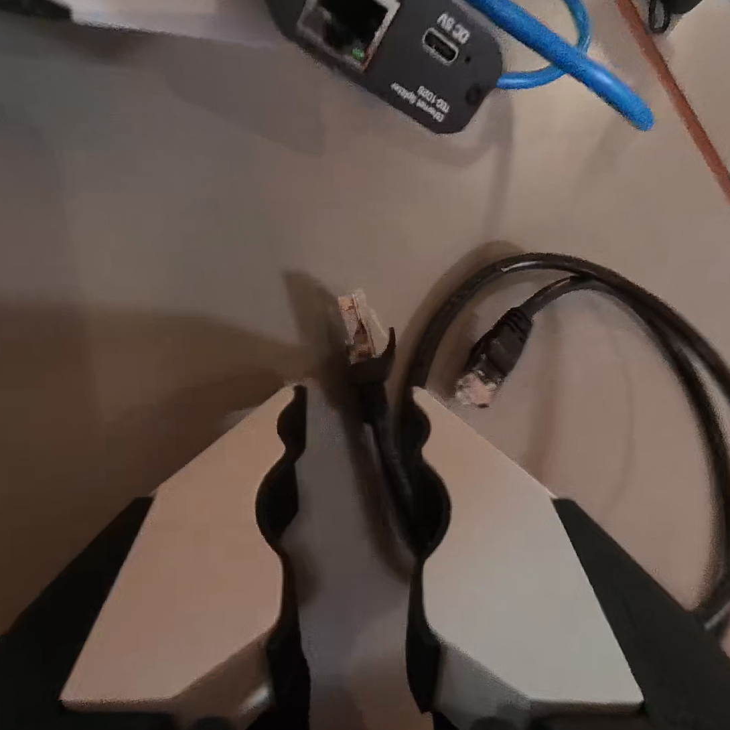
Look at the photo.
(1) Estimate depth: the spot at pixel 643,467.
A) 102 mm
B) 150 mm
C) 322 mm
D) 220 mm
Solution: D
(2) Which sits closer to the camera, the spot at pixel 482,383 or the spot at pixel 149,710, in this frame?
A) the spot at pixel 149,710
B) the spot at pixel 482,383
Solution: A
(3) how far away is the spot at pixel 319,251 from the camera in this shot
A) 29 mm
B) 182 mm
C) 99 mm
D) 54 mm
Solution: B
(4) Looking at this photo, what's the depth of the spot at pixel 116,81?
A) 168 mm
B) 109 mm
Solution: A
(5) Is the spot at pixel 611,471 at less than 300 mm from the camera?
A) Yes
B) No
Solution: A
